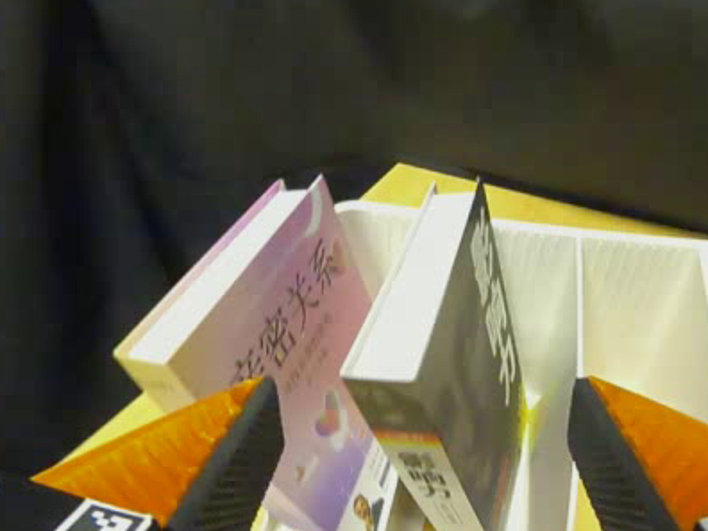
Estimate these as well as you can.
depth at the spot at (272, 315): 0.254 m
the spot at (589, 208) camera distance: 0.629 m
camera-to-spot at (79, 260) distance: 0.675 m
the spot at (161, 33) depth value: 0.551 m
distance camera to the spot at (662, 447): 0.105 m
